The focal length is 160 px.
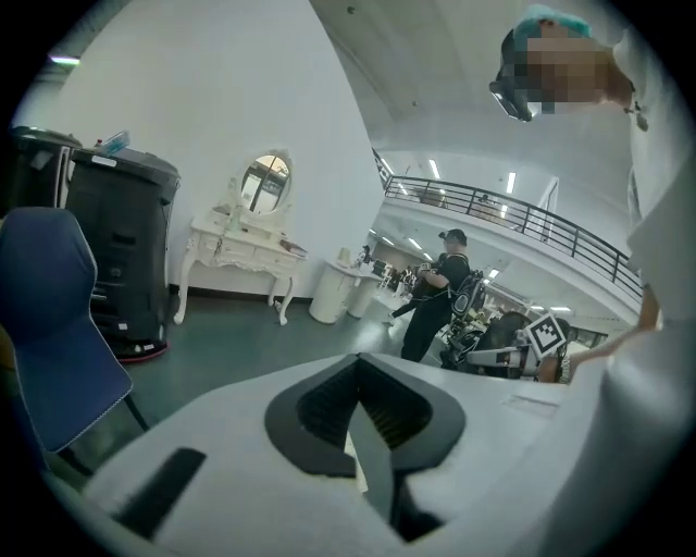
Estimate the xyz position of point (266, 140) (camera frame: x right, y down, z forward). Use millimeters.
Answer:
(-749, -1208, 1119)

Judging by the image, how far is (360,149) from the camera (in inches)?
72.24

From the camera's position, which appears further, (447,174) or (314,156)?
(447,174)

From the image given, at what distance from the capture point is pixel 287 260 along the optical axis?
138.0cm

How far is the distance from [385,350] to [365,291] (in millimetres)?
972

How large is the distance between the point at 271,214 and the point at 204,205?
61.2 centimetres

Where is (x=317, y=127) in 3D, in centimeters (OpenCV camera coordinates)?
(-35.5, -154.1, 133.8)

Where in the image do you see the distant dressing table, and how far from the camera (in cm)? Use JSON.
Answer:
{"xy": [241, 251], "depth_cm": 108.9}

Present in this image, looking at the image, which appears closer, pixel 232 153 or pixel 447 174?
pixel 232 153

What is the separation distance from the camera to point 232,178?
3.582 feet

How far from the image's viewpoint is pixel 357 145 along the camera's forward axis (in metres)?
1.764

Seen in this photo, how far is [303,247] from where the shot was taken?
191.8 cm

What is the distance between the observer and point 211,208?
1.075 meters

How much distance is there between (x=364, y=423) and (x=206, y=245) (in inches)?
65.48

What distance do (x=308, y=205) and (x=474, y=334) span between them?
7.244 feet

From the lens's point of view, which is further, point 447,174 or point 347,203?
point 447,174

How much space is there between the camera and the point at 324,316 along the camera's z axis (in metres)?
2.008

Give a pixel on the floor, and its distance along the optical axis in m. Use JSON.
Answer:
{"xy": [239, 349], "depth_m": 1.038}

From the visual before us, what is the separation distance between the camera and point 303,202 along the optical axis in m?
1.666
